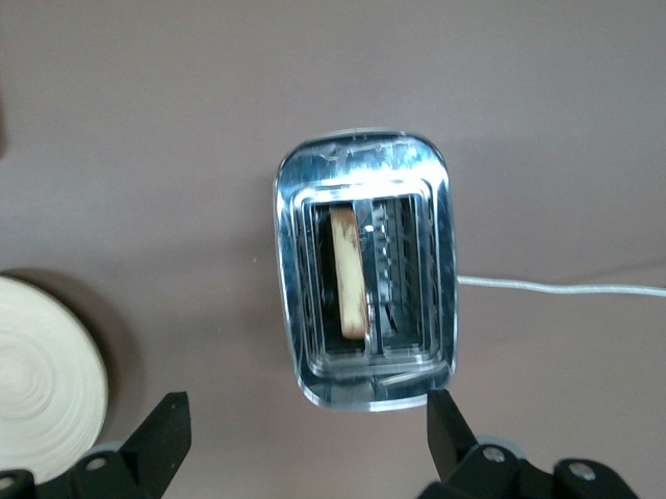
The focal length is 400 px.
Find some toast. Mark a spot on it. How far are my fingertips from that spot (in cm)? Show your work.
Where the fingertips would meet: at (309, 397), depth ≈ 16.4 cm
Toast: at (351, 272), depth ≈ 31.8 cm
Ahead = object depth - fingertip depth = 31.8 - 16.4 = 15.4 cm
Right of the fingertips ≈ 2.3 cm
Down from the fingertips ≈ -4.3 cm
Total distance = √(ahead² + right² + down²) = √(15.4² + 2.3² + (-4.3)²) = 16.2 cm
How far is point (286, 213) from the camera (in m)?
0.34
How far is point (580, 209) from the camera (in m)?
0.51
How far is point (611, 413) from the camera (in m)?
0.55
